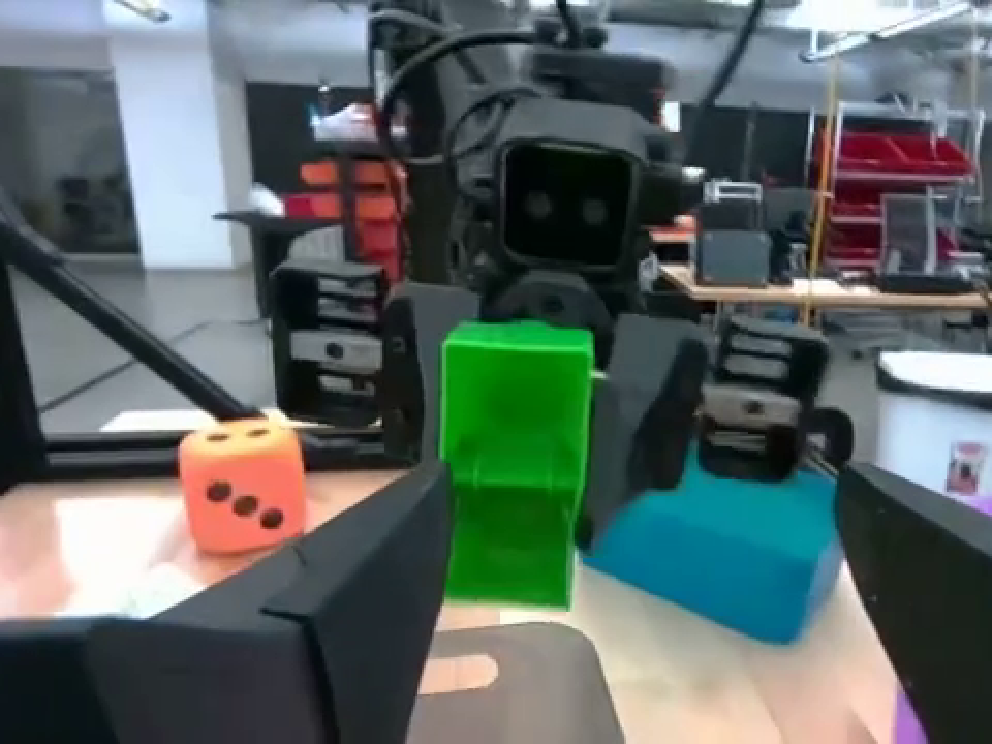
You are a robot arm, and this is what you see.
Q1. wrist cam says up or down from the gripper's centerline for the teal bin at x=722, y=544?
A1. Needs to go down.

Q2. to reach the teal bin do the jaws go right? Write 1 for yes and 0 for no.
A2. 1

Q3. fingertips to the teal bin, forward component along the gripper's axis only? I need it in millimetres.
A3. 256 millimeters forward.

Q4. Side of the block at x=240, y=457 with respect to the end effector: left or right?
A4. Pretty sure it's left.

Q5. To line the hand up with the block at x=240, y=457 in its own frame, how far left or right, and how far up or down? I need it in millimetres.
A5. It's 259 millimeters left and 167 millimeters down.

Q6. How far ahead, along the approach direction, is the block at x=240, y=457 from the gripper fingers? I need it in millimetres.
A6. The block at x=240, y=457 is 326 millimeters ahead.

